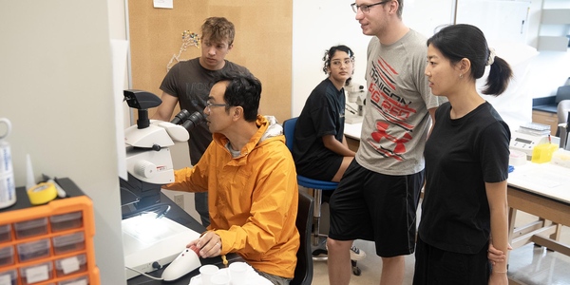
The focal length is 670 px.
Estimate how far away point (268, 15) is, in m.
4.04
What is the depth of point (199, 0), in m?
3.76
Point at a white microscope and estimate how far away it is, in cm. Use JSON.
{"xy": [146, 184], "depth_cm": 209.7}
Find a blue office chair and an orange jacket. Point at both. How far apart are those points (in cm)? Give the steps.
Blue office chair: at (317, 199), depth ≈ 386.0 cm
Orange jacket: at (251, 198), depth ≈ 242.4 cm
Gap in the image plane ≈ 33.5 cm
Depth gap = 386.0 − 242.4 = 143.6 cm
Total distance = √(gap in the image plane² + depth gap²) = √(33.5² + 143.6²) = 147.5 cm
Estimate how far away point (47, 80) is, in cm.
156.2
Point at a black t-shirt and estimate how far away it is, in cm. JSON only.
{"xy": [463, 178], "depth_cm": 238.6}
